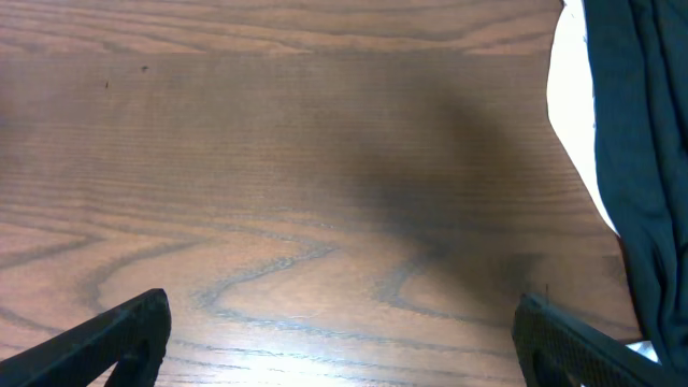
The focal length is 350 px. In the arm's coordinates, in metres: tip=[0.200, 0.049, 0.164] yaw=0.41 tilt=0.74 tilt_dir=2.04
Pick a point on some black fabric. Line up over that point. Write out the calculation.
Black fabric: at (636, 27)
Where the gripper would land: (354, 308)
Error right in the image ≈ 0.243 m
Error up in the image ≈ 0.229 m
Image right, in the arm's axes = (cos(yaw), sin(yaw)) = (cos(0.41), sin(0.41)) = (0.917, 0.399)
Image up, in the arm's axes = (-sin(yaw), cos(yaw)) = (-0.399, 0.917)
Move = error right × image right + error up × image up = 0.243 × (0.917, 0.399) + 0.229 × (-0.399, 0.917) = (0.131, 0.307) m
Goal = tip + move = (0.200, 0.049) + (0.131, 0.307) = (0.331, 0.356) m
Distance to move = √(0.131² + 0.307²) = 0.334 m
Lined up before moving (within 0.02 m)? 0.334 ≥ 0.02, so no
